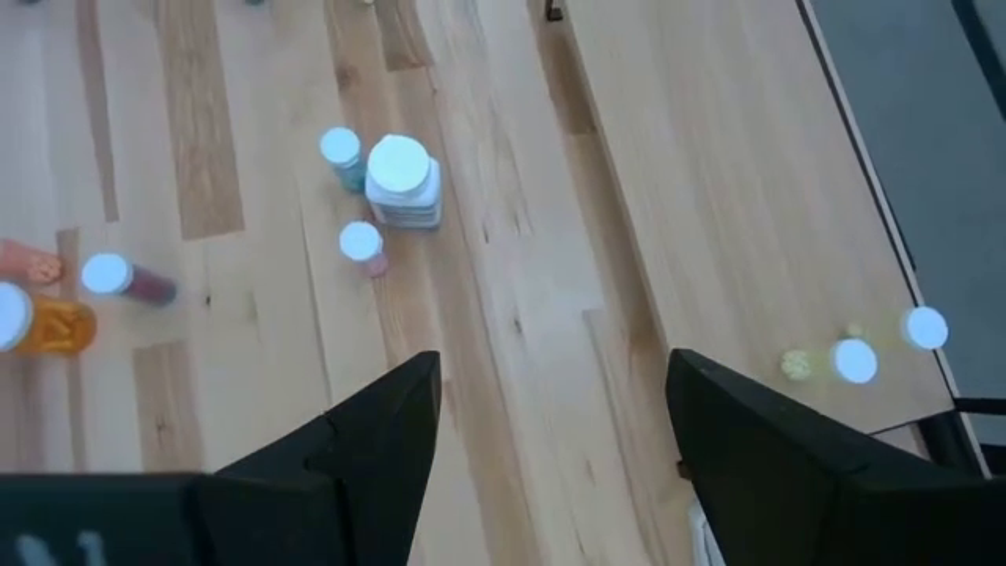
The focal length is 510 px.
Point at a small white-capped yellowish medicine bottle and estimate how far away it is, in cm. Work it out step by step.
Pixel: (403, 170)
Endpoints: (367, 179), (439, 183)
Size in pixels = √((439 - 367)² + (183 - 179)²) = 72 px
True size ≈ 5.0 cm
Distance = focal length · true size / size in pixels = 510 · 5.0 / 72 = 35.4 cm
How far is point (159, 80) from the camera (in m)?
0.409
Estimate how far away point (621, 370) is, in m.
0.400
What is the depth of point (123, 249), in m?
0.381
